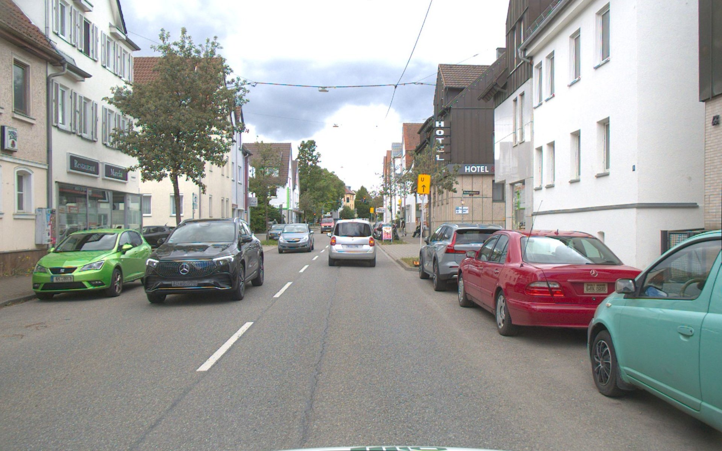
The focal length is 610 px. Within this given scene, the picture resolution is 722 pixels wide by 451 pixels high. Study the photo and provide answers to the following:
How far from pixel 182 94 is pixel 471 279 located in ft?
47.1

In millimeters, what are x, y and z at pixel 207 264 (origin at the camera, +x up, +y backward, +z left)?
(-788, -11801, 3101)

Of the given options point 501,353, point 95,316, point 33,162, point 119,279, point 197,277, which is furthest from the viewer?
point 33,162

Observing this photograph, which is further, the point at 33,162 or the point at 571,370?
the point at 33,162

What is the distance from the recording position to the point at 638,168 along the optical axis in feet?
45.3

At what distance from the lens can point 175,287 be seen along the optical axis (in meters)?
11.8

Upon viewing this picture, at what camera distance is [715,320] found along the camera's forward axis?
3931mm

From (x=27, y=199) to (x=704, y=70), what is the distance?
17.6 meters

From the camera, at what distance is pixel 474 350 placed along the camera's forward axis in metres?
7.45

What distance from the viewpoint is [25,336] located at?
879 cm

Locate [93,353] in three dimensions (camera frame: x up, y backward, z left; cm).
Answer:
(-153, -744, 335)

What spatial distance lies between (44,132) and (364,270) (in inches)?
423

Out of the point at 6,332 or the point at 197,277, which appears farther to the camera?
the point at 197,277

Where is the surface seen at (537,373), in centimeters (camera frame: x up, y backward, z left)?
(-149, -626, -176)

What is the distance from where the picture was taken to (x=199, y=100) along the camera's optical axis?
21.8 metres

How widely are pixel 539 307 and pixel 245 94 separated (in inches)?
687

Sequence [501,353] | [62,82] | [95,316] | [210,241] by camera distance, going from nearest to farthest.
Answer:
[501,353] → [95,316] → [210,241] → [62,82]

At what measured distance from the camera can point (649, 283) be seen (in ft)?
16.3

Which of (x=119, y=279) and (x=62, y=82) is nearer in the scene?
(x=119, y=279)

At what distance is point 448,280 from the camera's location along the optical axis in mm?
13390

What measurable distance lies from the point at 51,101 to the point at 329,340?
49.6ft

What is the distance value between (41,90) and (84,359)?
1405cm

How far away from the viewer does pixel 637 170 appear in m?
13.8
